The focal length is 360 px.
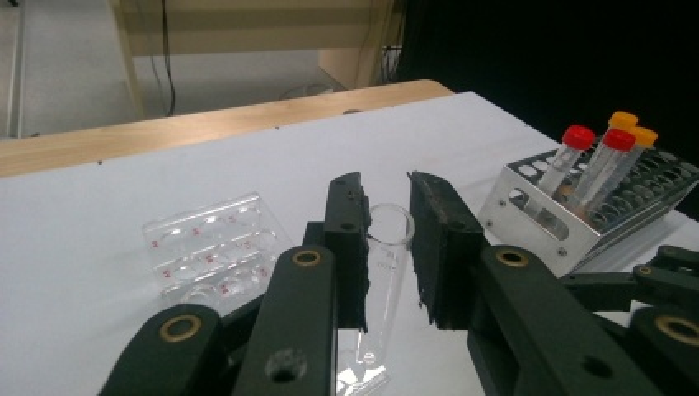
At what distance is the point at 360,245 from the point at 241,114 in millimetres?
478

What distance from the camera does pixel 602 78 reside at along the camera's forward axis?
881mm

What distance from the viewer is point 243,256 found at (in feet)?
0.728

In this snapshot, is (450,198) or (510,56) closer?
(450,198)

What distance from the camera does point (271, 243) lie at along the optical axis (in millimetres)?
234

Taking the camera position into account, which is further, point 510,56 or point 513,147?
point 510,56

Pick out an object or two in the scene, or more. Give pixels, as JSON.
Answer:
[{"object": "clear open tube", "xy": [379, 276]}]

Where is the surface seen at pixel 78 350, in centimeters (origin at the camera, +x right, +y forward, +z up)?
(-17.5, 22.9, -9.8)

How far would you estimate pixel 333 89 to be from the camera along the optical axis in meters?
2.137

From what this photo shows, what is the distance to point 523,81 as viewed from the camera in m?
1.074

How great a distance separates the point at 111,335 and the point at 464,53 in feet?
4.322

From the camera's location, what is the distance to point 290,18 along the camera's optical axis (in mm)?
1524

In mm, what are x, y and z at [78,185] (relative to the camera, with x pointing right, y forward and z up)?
(-257, 336, 12)

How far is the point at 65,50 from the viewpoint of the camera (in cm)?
200.8

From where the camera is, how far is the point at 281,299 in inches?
2.41

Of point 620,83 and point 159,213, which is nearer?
point 159,213

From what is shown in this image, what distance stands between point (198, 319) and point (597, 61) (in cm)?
110.6

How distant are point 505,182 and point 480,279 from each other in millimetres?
306
